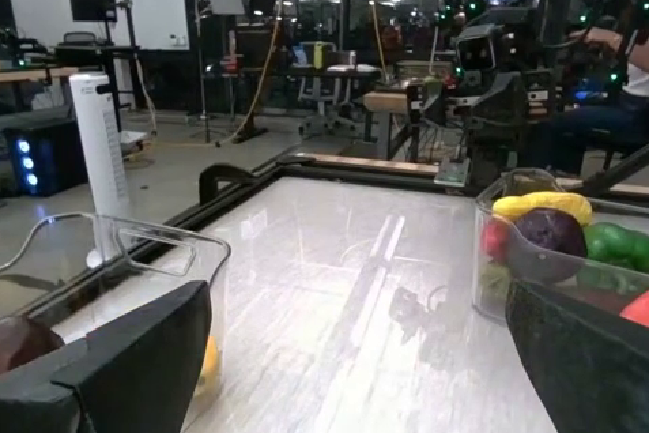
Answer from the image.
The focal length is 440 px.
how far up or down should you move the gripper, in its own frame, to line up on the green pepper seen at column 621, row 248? It's 0.097m down in the gripper's frame.
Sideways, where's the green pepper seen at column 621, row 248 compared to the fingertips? Probably 0.261m right.
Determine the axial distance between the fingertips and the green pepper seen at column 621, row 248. About 0.267m, forward only.
